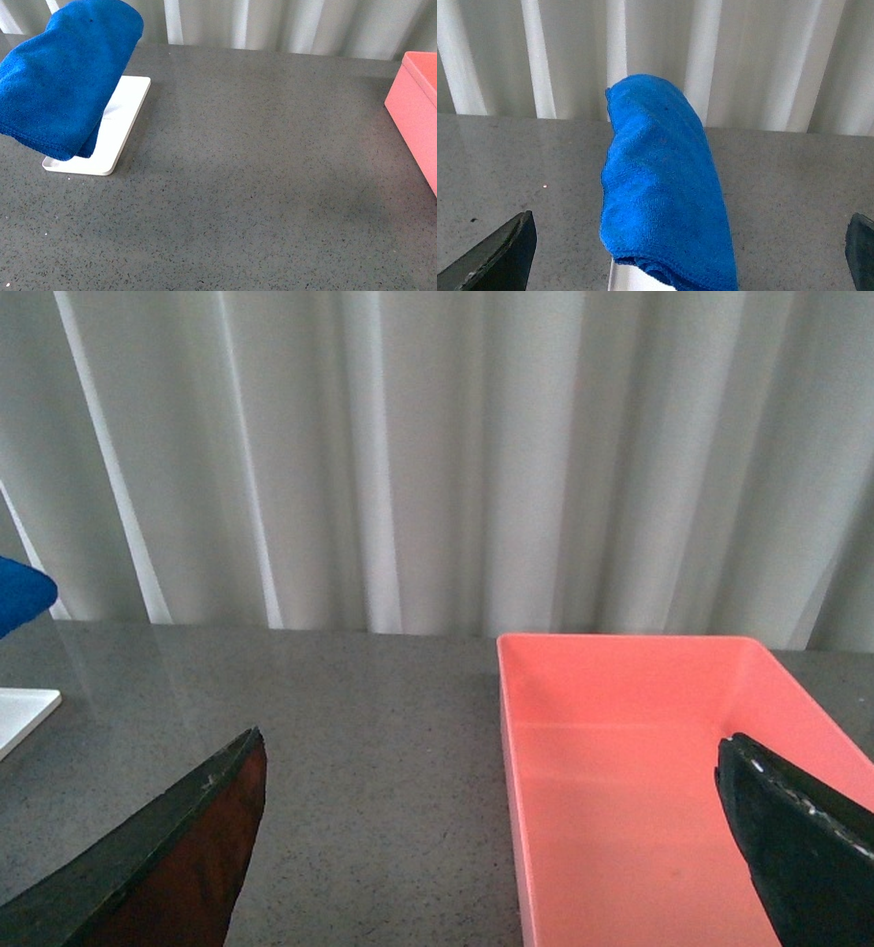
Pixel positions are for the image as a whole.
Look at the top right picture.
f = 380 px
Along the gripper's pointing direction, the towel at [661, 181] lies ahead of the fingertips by 197mm.
